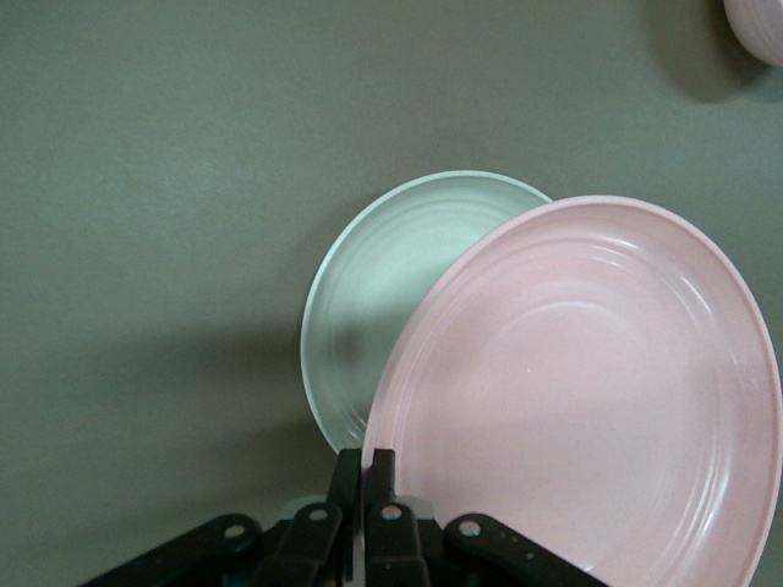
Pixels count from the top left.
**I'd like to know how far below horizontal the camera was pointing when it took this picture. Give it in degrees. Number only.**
73

